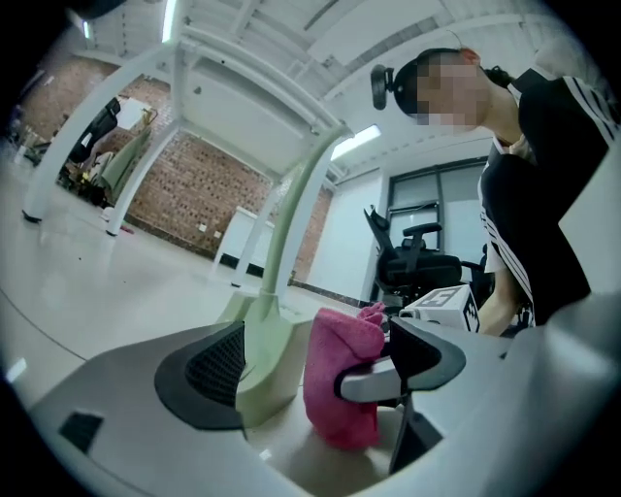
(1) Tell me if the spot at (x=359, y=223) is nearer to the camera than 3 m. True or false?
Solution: True
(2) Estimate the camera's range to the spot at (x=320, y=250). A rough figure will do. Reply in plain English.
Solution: From the viewpoint of this photo, the spot at (x=320, y=250) is 3.1 m away.
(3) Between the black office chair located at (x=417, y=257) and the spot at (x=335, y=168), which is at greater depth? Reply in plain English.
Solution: Of the pair the black office chair located at (x=417, y=257) and the spot at (x=335, y=168), the one farther out is the spot at (x=335, y=168).
